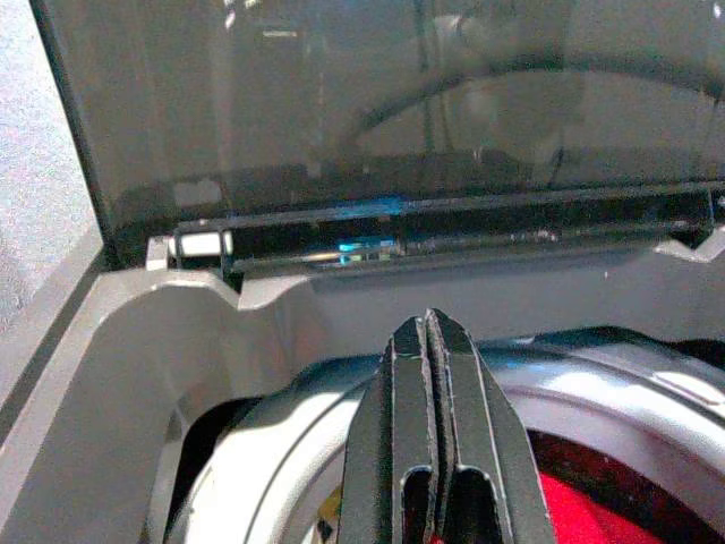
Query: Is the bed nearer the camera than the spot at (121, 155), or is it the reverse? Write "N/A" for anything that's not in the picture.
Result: N/A
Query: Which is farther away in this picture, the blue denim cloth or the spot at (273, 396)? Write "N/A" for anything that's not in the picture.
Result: N/A
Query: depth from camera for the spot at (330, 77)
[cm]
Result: 23.5 cm
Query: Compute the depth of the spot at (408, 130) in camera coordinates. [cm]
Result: 25.7 cm
